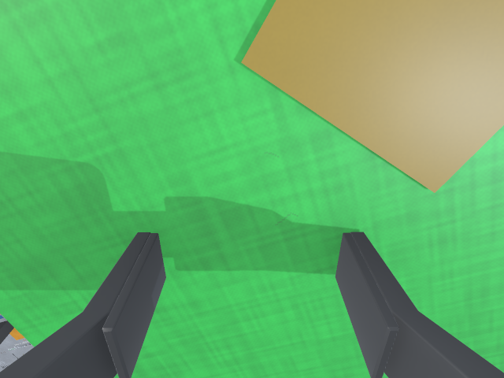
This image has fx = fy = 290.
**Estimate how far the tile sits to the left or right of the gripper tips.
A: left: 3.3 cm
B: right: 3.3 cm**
B: right: 3.3 cm

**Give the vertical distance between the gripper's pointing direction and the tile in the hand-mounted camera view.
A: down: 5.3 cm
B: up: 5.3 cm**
B: up: 5.3 cm

